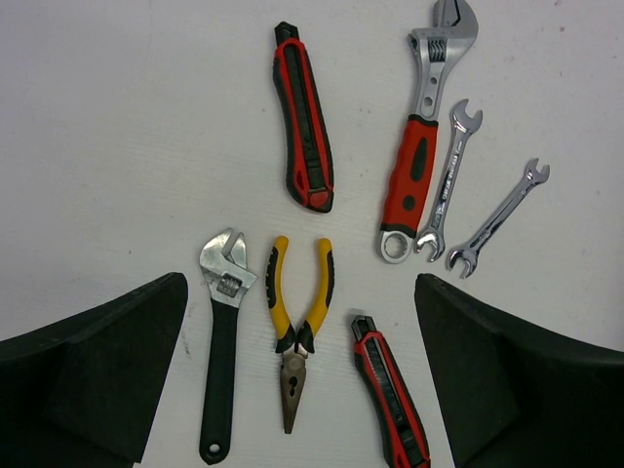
<question>Can you estimate how wide the loose tools actually is?</question>
<answer>About 3.2 cm, judging by the image.</answer>
<question>How long is the loose tools at its longest point?</question>
<answer>Best guess, 15.5 cm.</answer>
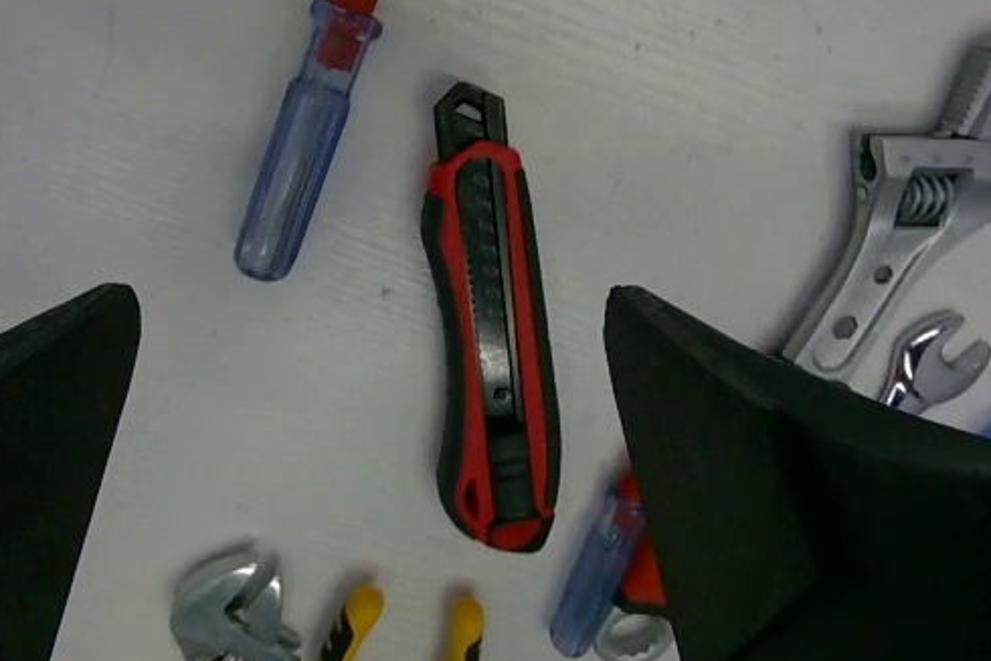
<question>Can you estimate how wide the red utility knife actually is?</question>
<answer>About 3.1 cm, judging by the image.</answer>
